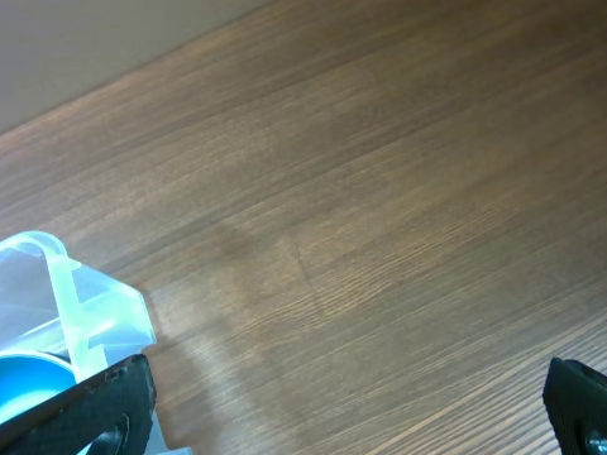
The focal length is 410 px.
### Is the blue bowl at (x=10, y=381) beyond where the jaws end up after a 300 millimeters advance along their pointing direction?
no

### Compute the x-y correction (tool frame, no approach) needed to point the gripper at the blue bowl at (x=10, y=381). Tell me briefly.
Jog 305 millimeters left and 199 millimeters down.

